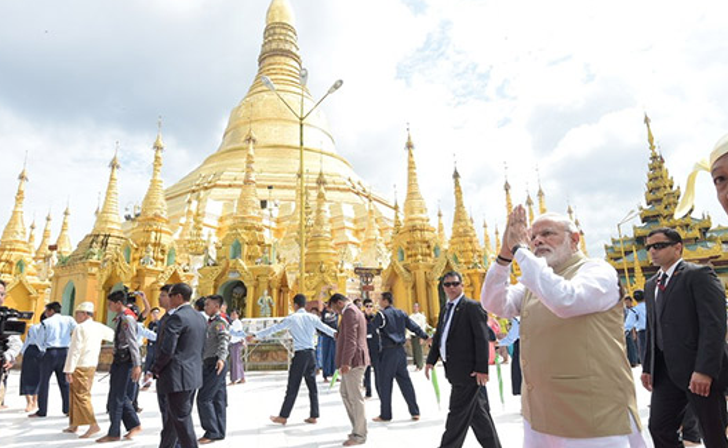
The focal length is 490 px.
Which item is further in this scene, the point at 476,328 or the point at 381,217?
the point at 381,217

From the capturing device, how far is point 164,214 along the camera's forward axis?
24.6 metres

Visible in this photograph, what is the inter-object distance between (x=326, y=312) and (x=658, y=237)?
8.53 m

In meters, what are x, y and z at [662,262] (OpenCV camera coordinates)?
(2.53, 0.32, 4.22)

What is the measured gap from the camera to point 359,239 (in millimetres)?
32191

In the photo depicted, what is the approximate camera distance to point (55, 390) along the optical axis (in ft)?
36.4

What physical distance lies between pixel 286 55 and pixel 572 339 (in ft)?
138

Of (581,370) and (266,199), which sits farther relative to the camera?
(266,199)

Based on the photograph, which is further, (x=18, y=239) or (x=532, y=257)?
(x=18, y=239)

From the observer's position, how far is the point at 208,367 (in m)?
6.43

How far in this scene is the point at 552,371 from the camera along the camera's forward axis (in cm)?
259

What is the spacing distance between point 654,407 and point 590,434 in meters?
1.91

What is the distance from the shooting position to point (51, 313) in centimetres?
882

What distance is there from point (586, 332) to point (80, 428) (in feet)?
24.1

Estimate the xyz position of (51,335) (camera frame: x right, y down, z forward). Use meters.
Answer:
(-5.23, 1.86, 8.05)

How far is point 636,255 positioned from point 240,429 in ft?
119

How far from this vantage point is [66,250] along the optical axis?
3676cm

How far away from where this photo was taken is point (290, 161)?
122 feet

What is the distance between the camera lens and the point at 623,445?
2.47 metres

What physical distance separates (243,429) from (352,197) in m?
29.7

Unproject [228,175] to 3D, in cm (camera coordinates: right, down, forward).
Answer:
(-1006, -358, 3545)

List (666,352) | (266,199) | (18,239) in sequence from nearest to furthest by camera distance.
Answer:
(666,352) → (18,239) → (266,199)

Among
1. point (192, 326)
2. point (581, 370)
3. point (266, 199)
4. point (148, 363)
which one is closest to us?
point (581, 370)
